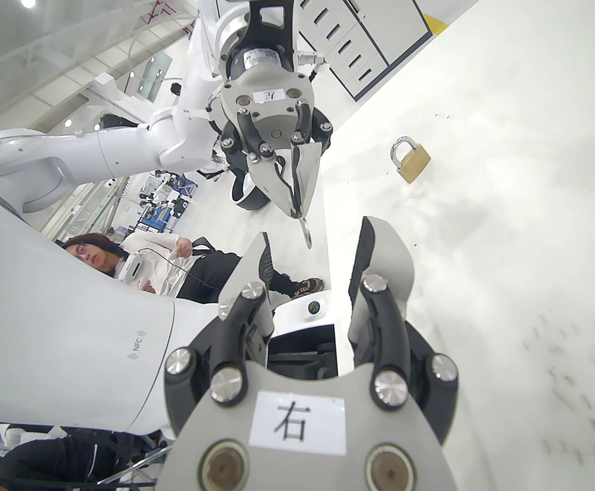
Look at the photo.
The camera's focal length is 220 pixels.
depth from camera for the brass padlock @ [411, 161]
(a) 0.627 m (b) 0.293 m (c) 0.916 m (d) 0.429 m
b

How far apart are the spot at [422, 366] and the brass padlock @ [411, 161] in real space, point to point?
(a) 0.576 m (b) 0.145 m (c) 0.289 m (d) 0.073 m
c

Work out how far the spot at [156, 365] is from the camera's viewpoint.
(a) 0.318 m (b) 0.697 m
a

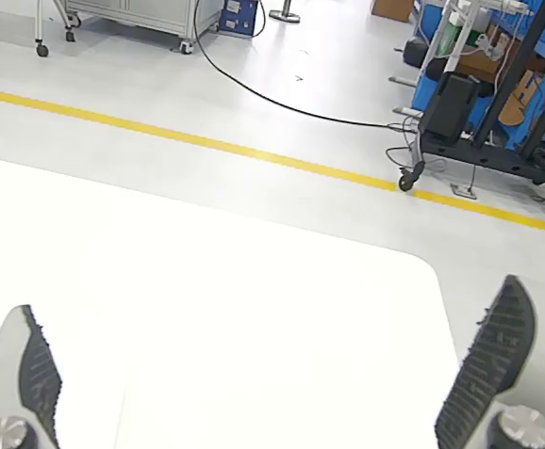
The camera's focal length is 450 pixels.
depth from camera for the spot at [298, 360]
(a) 0.745 m (b) 1.547 m (c) 0.359 m
c

How far apart are the spot at [260, 175] and the spot at [68, 89] in real space, point to point?
(a) 0.153 m (b) 0.610 m (c) 1.218 m (d) 0.306 m
c

Work out how far the spot at [260, 175] is from the camera's viewpoint.
(a) 3.721 m (b) 1.113 m (c) 2.035 m
c

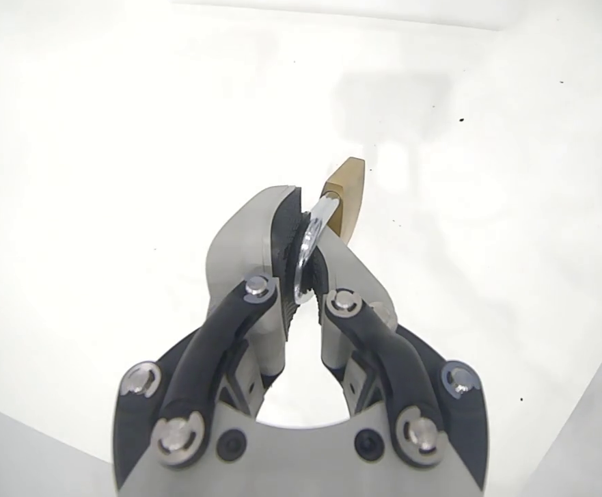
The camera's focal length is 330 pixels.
depth from camera for the spot at [233, 240]
(a) 0.059 m (b) 0.096 m (c) 0.037 m (d) 0.154 m
b

How far apart are the spot at [70, 463] and the spot at [426, 25] in real space, point to point?
(a) 1.415 m (b) 3.898 m (c) 0.853 m (d) 2.349 m
d

Work out how far the spot at [426, 25] is from the camera's viewpoint.
(a) 0.078 m (b) 0.356 m (c) 0.037 m (d) 0.167 m
d

